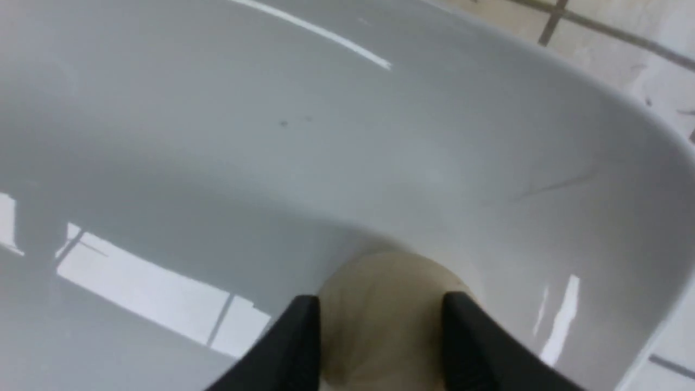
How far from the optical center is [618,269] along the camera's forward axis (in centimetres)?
13.8

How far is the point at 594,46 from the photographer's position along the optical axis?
0.13 m

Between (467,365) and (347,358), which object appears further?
(347,358)

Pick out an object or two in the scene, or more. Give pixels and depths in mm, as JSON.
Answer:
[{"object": "beige bun", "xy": [383, 332], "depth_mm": 124}]

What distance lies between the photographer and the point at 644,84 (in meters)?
0.14

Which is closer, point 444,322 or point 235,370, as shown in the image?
point 235,370

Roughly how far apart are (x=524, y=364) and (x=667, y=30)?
0.11m

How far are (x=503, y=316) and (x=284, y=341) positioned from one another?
0.259 ft

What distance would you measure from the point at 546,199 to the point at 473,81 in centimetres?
3.9

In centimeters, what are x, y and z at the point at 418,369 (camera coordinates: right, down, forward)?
(1.5, 4.0, 11.9)

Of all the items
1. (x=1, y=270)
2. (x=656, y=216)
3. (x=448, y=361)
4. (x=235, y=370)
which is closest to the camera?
(x=235, y=370)

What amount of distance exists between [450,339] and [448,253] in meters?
0.04

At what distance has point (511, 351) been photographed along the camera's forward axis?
87mm

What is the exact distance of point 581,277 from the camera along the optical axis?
14.0 cm

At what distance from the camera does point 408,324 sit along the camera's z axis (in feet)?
0.41

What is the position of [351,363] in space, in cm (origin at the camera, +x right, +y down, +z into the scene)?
(-0.2, 3.9, 12.2)

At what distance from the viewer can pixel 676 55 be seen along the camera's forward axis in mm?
134

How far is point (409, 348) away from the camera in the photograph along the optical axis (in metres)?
0.12
